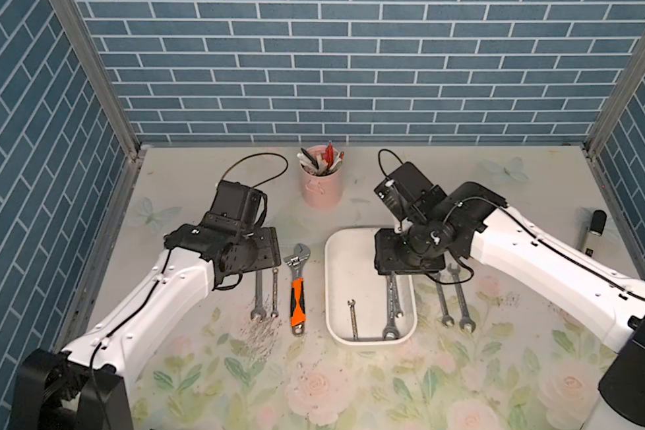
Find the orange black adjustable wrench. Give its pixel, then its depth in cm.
(301, 253), 101.9 cm
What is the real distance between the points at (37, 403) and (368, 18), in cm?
84.4
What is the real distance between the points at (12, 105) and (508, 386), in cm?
98.6
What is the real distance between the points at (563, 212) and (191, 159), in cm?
90.0
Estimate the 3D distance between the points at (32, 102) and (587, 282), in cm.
93.2
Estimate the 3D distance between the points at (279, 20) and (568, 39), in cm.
61.5
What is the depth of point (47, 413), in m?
0.46
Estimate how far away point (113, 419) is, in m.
0.42
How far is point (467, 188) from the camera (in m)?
0.59
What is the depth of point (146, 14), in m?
0.99
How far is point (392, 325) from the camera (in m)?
0.93
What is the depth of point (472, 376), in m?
0.87
